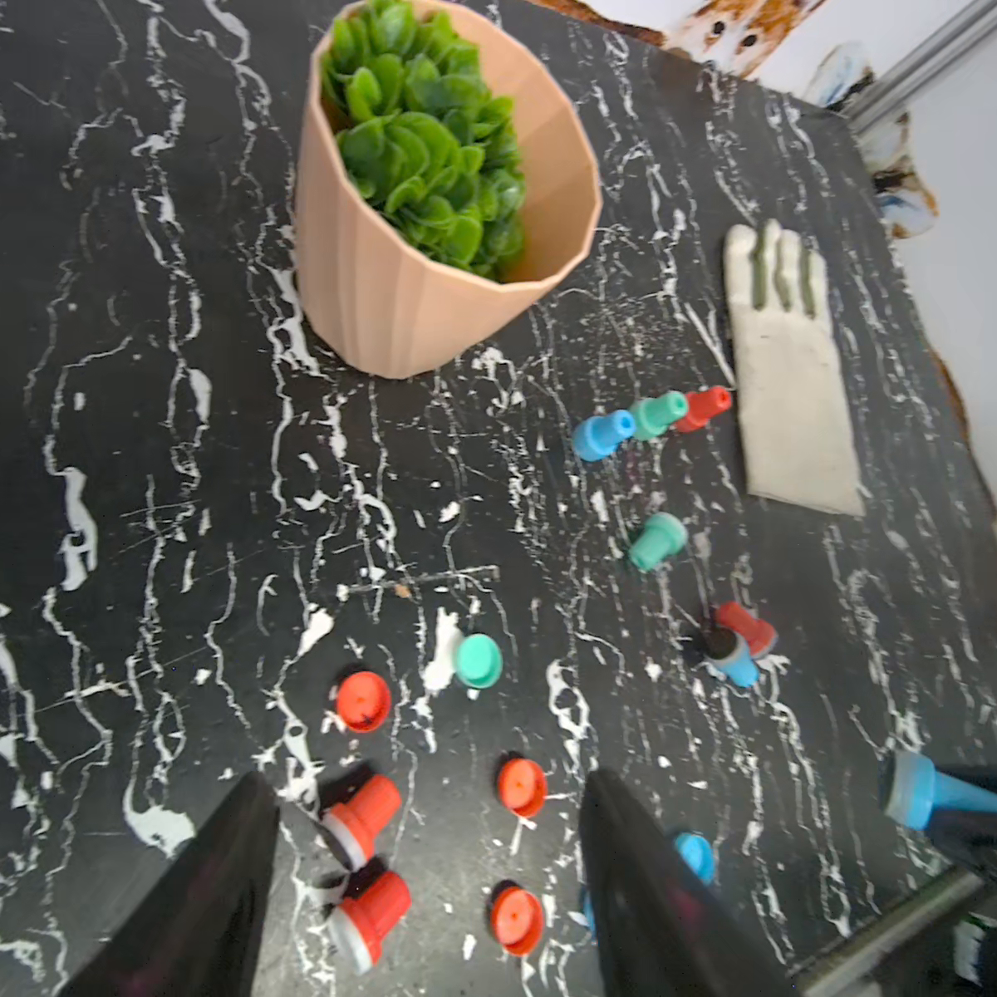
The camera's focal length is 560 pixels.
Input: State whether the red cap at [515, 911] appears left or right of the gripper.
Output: Right for the red cap at [515, 911].
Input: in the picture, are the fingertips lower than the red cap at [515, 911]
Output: No.
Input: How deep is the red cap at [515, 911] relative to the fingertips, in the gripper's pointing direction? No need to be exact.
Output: 10cm more.
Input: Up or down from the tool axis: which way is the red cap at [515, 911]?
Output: It's down.
